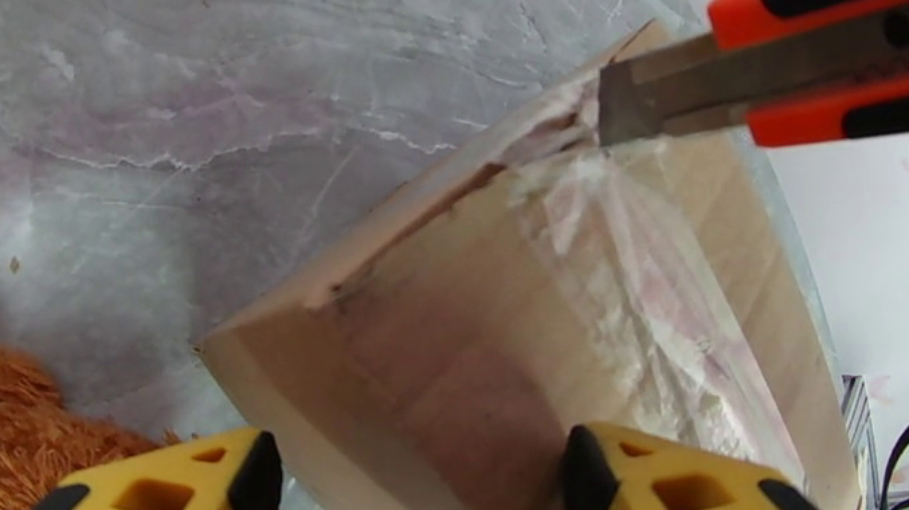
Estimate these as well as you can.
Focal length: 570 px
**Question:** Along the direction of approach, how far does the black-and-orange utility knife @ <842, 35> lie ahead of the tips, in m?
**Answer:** 0.009 m

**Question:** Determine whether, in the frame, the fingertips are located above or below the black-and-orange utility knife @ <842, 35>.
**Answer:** below

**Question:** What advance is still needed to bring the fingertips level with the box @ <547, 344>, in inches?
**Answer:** 0.5 in

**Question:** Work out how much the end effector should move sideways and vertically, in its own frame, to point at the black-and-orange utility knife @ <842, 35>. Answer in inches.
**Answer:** 2.4 in to the right, 2.9 in up

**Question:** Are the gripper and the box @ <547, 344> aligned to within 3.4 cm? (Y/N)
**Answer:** Y

